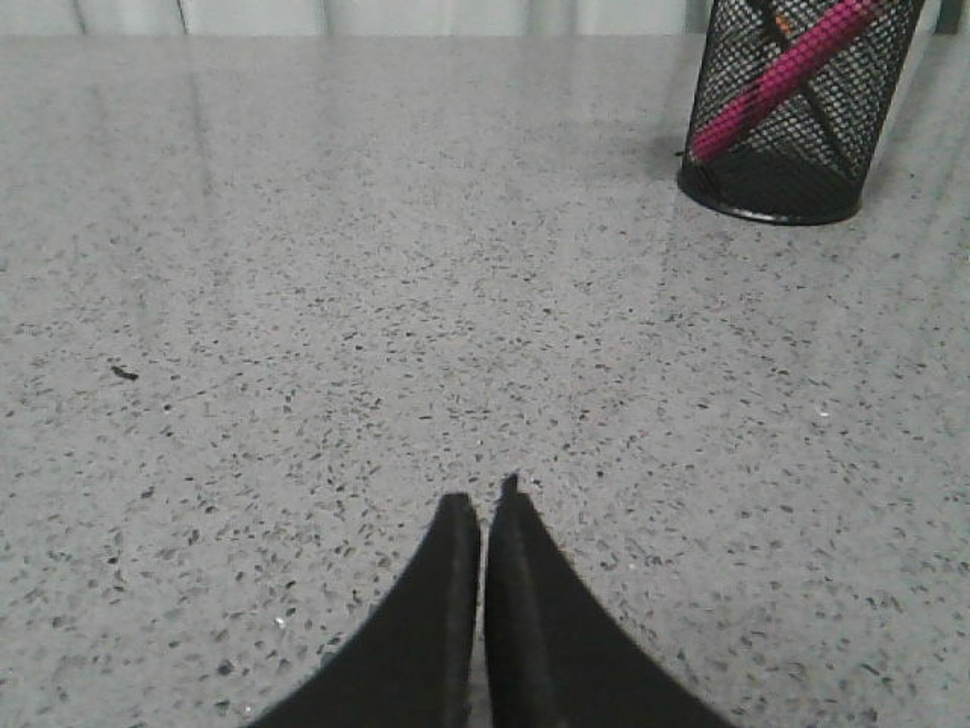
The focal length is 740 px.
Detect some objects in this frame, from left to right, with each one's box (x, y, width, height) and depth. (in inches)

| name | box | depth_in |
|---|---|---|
| black mesh pen holder | [679, 0, 244, 224] | 11.5 |
| pink marker | [690, 0, 195, 164] | 10.7 |

